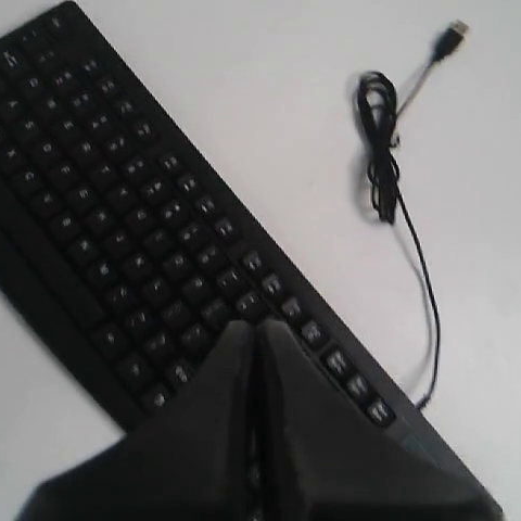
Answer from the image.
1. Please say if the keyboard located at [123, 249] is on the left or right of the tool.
Left for the keyboard located at [123, 249].
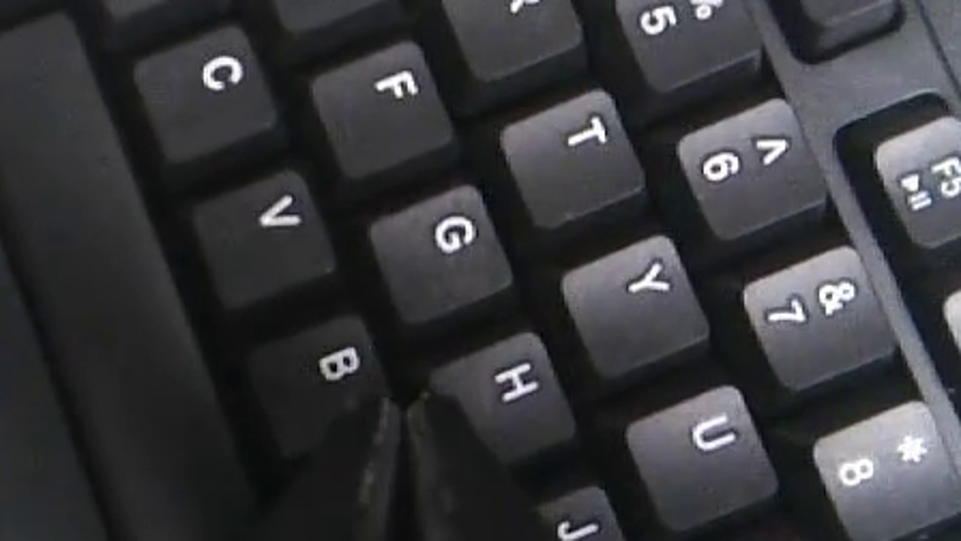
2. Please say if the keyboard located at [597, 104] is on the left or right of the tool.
Right for the keyboard located at [597, 104].
